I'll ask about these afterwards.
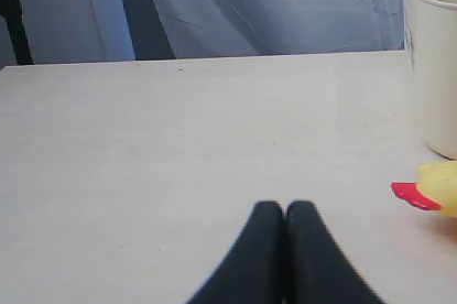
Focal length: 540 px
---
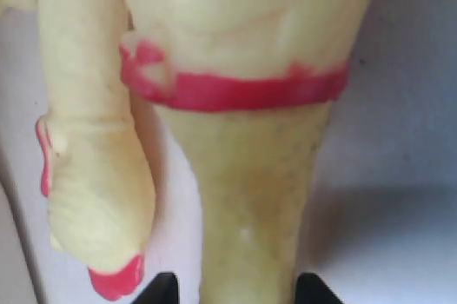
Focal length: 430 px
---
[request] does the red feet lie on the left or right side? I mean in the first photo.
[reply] right
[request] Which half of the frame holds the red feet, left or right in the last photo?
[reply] left
